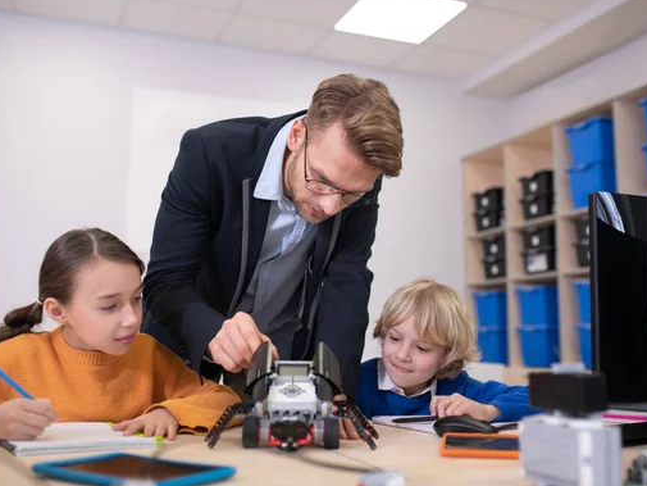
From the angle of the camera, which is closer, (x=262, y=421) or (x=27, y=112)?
(x=262, y=421)

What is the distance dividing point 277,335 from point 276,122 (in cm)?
50

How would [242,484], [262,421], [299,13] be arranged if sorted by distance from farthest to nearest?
[299,13] → [262,421] → [242,484]

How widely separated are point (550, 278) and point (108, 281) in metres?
3.18

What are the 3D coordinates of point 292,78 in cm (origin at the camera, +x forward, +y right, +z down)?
(441, -20, -104)

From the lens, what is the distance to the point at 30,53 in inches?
154

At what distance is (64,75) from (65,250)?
2871 mm

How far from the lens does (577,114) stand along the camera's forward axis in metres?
3.63

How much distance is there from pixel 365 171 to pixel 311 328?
497mm

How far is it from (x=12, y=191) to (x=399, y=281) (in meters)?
2.37

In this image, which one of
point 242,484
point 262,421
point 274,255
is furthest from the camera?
point 274,255

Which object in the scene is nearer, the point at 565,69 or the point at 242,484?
the point at 242,484

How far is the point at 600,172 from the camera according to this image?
3.48 metres

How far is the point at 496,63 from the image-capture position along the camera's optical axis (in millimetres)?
4445

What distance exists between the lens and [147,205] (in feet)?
13.3

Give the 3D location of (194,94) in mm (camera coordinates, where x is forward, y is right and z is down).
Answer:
(4211, -785, -902)

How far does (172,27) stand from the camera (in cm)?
404

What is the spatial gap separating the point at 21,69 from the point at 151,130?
2.53 ft

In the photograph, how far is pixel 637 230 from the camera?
41.0 inches

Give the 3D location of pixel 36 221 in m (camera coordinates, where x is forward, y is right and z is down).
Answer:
(3.84, -1.59, -0.12)

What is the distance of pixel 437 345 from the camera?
5.72 ft

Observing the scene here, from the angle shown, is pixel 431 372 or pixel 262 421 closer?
pixel 262 421

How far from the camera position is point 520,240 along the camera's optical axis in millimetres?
4131
